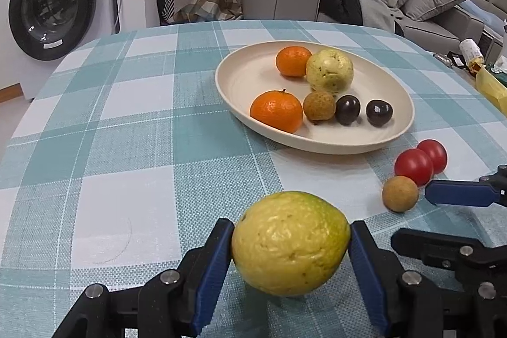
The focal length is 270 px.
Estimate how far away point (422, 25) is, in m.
1.226
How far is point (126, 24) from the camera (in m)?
0.902
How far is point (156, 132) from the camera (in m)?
0.207
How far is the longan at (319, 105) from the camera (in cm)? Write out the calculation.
Actual size: about 2.6 cm
Endpoints: (319, 91), (319, 122)
Size in pixels = 122 - 91 = 31 px
Depth = focal length * actual size / size in pixels = 270 * 2.6 / 31 = 22.6 cm
